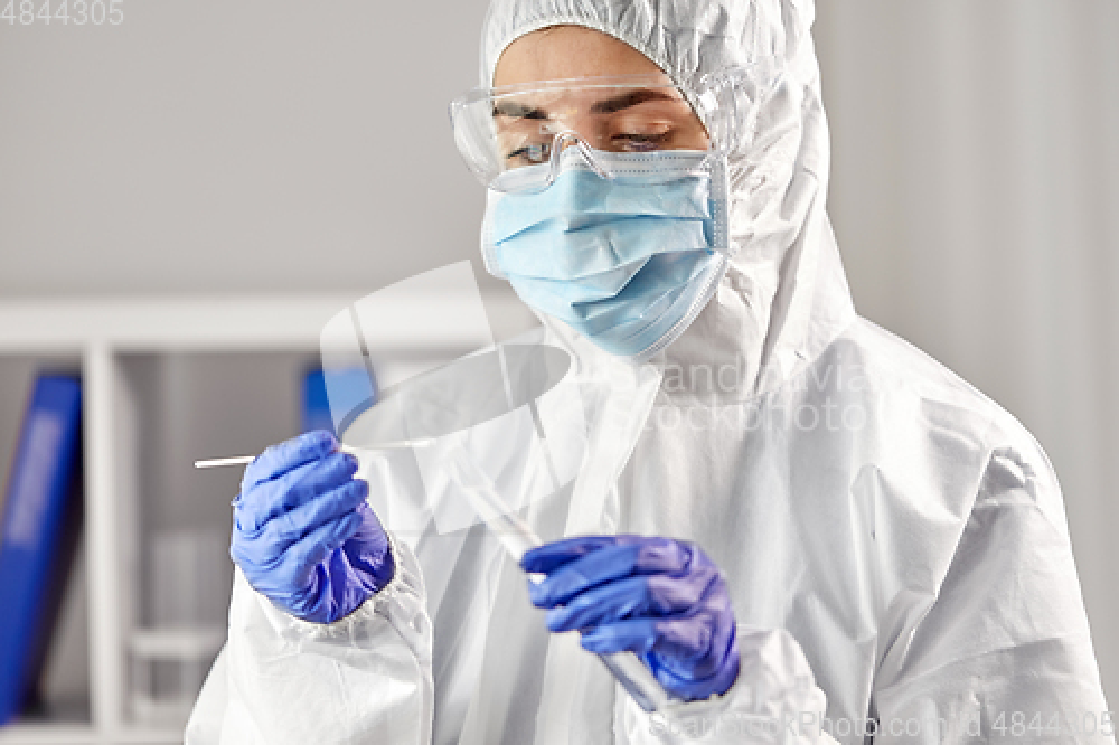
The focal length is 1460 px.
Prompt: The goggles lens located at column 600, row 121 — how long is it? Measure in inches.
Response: 6.9

